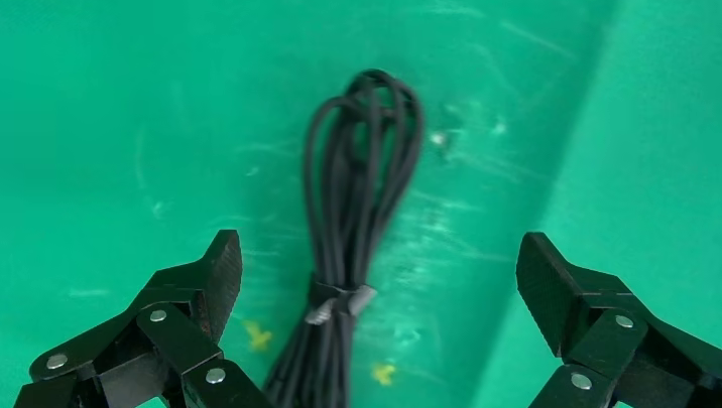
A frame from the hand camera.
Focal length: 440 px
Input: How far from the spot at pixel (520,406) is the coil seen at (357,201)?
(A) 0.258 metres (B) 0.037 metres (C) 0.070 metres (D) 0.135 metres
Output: D
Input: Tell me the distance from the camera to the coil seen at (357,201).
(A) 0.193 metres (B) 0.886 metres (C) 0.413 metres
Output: A
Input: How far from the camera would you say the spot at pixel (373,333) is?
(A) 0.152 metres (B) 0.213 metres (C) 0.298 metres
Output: B
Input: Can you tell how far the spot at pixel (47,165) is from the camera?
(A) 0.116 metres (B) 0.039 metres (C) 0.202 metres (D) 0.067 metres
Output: C
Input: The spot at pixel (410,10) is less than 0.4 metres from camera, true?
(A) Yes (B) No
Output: A
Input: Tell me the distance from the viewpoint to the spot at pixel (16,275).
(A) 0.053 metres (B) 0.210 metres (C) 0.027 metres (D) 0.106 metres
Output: B
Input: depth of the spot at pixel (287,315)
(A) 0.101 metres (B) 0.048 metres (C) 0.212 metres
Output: C
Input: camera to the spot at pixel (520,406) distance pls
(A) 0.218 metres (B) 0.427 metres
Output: A
